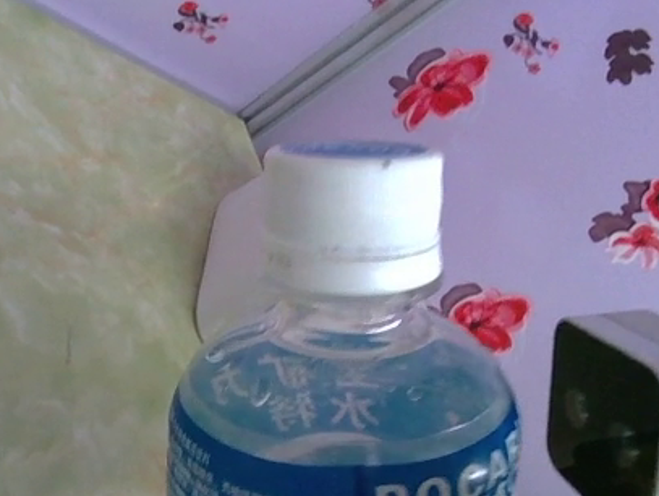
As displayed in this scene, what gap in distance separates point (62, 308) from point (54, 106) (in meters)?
0.181

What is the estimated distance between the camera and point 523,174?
69.9cm

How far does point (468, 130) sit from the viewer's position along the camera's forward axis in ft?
2.402

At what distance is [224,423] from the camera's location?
11.0 centimetres

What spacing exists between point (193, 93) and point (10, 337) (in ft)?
1.436

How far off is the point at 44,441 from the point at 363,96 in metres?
0.583

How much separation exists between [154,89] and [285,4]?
0.177 m

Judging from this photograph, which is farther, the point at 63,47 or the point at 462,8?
the point at 462,8

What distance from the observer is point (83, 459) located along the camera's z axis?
1.113ft

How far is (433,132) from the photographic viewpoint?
29.54 inches

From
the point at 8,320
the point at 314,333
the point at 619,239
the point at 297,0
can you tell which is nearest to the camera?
the point at 314,333

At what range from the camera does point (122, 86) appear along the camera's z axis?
0.580 m

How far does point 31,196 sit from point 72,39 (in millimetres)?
203

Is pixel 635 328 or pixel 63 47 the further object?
pixel 63 47

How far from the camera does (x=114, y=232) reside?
465 mm

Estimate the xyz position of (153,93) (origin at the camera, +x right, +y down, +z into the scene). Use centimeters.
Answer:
(-17.4, -15.1, 62.5)

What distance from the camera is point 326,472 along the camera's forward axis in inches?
4.01

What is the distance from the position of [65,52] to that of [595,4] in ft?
1.727

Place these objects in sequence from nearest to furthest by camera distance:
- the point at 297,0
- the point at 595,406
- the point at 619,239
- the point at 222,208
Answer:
the point at 595,406 → the point at 222,208 → the point at 619,239 → the point at 297,0

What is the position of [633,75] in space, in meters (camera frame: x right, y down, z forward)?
(0.302, -0.171, 0.665)

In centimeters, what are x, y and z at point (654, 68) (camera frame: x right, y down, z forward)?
(31.9, -17.4, 65.7)

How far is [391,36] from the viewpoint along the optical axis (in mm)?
778

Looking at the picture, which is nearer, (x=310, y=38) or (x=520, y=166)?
(x=520, y=166)
